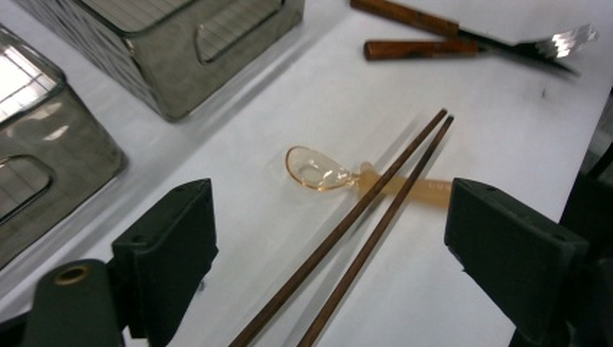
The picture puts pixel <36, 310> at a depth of 52 mm.
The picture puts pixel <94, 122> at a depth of 161 mm.
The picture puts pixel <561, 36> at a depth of 286 mm.
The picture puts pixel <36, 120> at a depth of 134 mm.
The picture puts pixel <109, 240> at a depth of 182 mm.
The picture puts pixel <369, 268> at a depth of 188 mm.
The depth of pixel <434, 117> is 222 mm.
